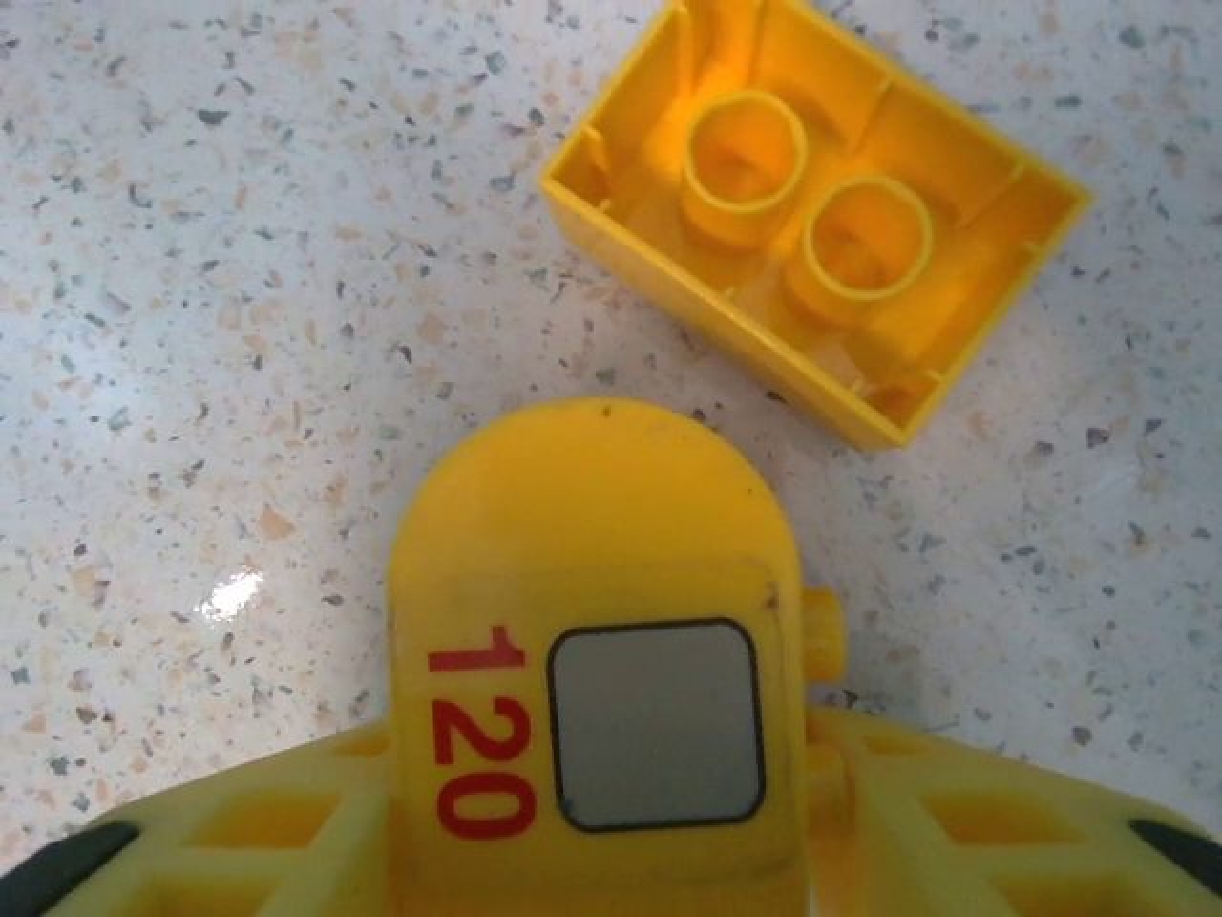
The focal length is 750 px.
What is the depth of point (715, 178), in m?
0.09
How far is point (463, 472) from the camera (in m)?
0.07
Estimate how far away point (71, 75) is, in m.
0.11
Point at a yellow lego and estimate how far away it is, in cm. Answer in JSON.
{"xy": [881, 237], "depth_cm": 8.1}
